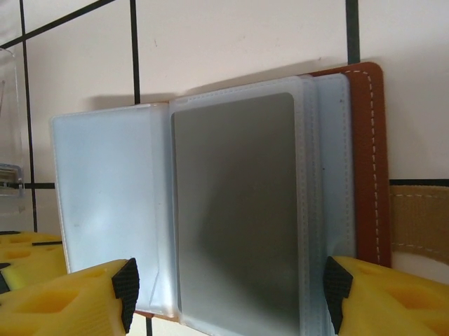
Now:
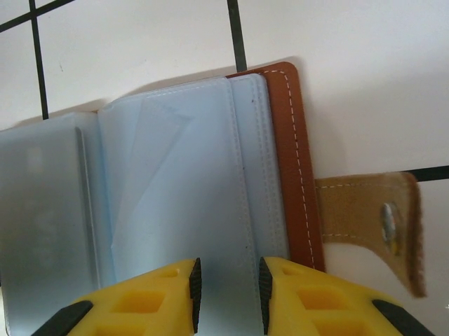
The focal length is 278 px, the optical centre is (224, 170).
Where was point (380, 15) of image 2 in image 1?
out of view
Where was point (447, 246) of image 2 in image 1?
out of view
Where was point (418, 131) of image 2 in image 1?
out of view
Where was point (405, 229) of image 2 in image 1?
out of view
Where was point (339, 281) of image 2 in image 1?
on the gripper
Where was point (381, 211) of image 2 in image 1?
out of view
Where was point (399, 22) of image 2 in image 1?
out of view
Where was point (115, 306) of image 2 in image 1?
on the gripper
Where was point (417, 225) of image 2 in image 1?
out of view
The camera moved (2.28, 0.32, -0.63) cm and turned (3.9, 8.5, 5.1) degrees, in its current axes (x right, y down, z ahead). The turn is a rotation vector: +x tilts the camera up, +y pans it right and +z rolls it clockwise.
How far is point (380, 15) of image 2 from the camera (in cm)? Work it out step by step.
Same point in image 1: out of view, so can't triangulate
Depth ≈ 8.7 cm
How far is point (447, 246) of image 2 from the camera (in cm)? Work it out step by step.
Same point in image 1: out of view, so can't triangulate
Depth ≈ 8.2 cm
